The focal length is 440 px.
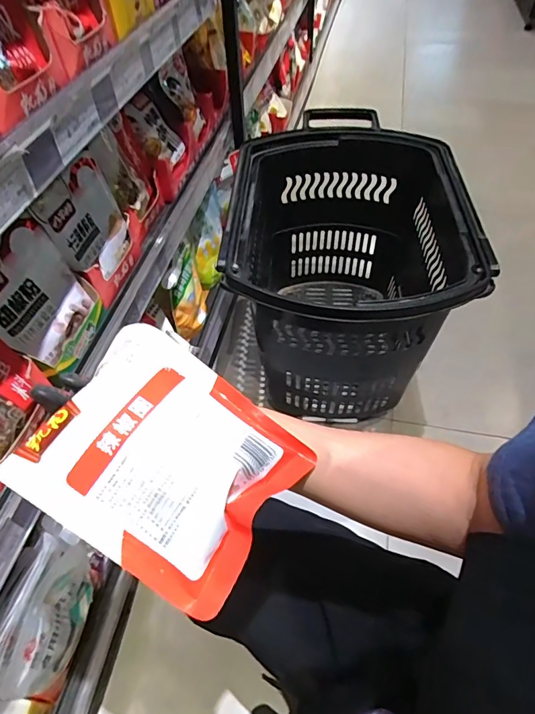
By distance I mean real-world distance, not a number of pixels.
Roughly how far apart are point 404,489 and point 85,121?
0.48m

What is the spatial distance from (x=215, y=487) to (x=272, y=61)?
1337 mm

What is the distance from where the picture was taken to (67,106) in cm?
44.1

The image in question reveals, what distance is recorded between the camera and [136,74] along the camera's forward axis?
0.56 meters

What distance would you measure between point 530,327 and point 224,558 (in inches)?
40.14

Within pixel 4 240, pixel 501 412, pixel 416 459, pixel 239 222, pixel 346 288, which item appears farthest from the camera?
pixel 346 288

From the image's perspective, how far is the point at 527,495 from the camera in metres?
0.26

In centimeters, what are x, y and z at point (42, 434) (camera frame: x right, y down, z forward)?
(-15.4, 5.3, 30.4)

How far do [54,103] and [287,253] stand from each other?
2.030ft

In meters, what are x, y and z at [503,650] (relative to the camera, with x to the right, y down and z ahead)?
(0.107, 0.133, 0.202)

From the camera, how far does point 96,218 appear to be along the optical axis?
1.922 ft

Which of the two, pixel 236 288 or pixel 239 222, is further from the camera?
pixel 239 222

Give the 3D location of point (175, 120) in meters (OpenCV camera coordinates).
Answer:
(-0.164, -0.419, 0.788)

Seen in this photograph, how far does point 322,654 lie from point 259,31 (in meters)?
1.39

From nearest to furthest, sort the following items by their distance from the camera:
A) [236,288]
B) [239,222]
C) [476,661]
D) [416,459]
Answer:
[476,661]
[416,459]
[236,288]
[239,222]

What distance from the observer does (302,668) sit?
0.43m

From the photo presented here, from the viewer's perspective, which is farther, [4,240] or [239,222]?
[239,222]

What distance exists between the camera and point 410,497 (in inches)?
12.88

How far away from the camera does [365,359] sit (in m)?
0.68

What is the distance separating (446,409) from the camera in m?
0.93

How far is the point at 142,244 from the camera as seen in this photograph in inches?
27.23

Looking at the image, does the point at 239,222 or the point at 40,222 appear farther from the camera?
the point at 239,222

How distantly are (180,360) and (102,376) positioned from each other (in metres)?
0.06
